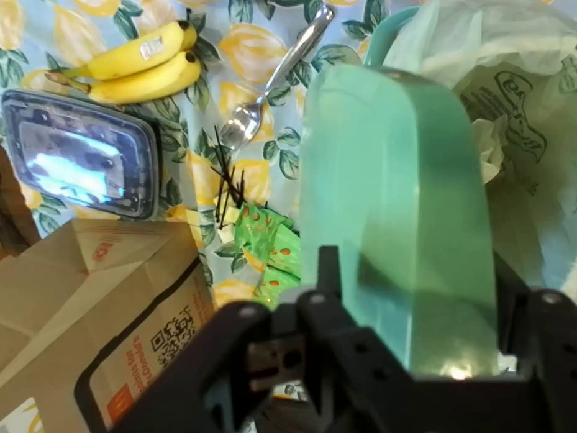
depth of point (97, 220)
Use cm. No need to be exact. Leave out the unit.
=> 72
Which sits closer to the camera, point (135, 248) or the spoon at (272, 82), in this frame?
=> spoon at (272, 82)
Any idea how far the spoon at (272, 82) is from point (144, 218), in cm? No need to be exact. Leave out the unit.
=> 26
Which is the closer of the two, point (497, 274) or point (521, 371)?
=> point (521, 371)
